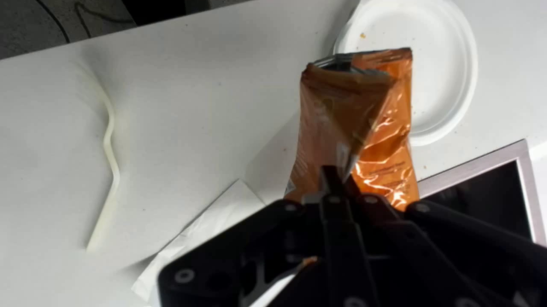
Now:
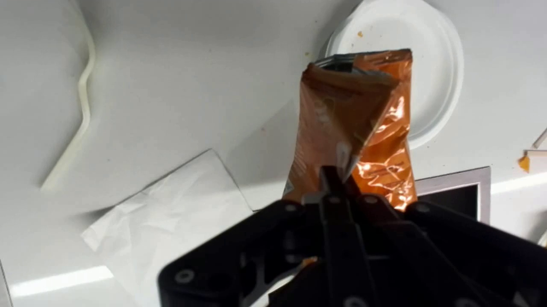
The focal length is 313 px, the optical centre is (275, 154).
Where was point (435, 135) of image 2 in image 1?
[461, 119]
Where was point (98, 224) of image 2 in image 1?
[145, 274]
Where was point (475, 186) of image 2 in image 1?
[514, 162]
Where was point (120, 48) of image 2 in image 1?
[135, 101]
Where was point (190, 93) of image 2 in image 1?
[209, 129]
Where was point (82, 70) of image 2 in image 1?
[105, 129]
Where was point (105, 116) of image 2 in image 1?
[133, 168]
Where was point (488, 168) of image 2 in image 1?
[523, 141]
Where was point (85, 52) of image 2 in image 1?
[105, 111]
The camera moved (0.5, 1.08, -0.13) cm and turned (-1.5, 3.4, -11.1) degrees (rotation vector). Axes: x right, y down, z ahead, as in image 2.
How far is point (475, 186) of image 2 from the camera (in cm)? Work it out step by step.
In image 1: (514, 162)
Lens distortion: small
Corrected for the turn = (514, 162) rotated by (1.5, -3.4, 11.1) degrees = (481, 196)
Shift in y = 196 - 186 = 10 px
Pixels from centre = 196 - 154 = 42 px
Depth = (focal length * move down - pixels from centre * move ahead) / shift = (313 * 1.08 - 42 * (-0.13)) / 10 = (338.04 - (-5.46)) / 10 = 343.5 / 10 = 34.4 cm
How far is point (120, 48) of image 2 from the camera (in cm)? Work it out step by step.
In image 1: (135, 101)
Lens distortion: small
Corrected for the turn = (135, 101) rotated by (1.5, -3.4, 11.1) degrees = (126, 62)
Shift in y = 62 - 48 = 14 px
Pixels from centre = 62 - 154 = -92 px
Depth = (focal length * move down - pixels from centre * move ahead) / shift = (313 * 1.08 - (-92) * (-0.13)) / 14 = (338.04 - 11.96) / 14 = 326.08 / 14 = 23.3 cm
